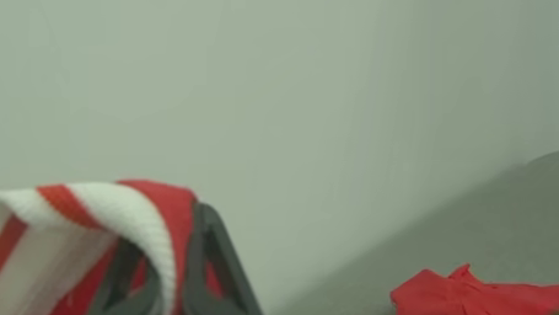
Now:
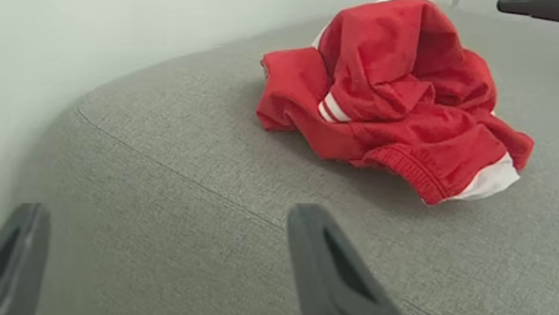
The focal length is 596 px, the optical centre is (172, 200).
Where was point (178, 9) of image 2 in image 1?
[320, 239]
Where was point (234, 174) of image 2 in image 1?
out of view
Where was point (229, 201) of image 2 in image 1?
out of view
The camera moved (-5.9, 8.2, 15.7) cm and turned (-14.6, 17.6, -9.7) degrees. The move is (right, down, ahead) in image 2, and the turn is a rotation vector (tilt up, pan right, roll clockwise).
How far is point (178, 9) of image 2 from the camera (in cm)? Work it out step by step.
Same point in image 1: (320, 239)
Lens distortion: small
Corrected for the turn = (320, 239) rotated by (14.6, -17.6, 9.7) degrees = (139, 95)
Disparity in y = 95 - 9 = 86 px
Pixels from centre = 95 - 200 = -105 px
Depth = (focal length × move down - pixels from centre × move ahead) / disparity = (596 × 8.2 - (-105) × 15.7) / 86 = (4887.2 - (-1648.5)) / 86 = 6535.7 / 86 = 76.0 cm
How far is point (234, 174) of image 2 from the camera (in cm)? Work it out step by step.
Same point in image 1: out of view, so can't triangulate
Estimated depth ≈ 47.8 cm
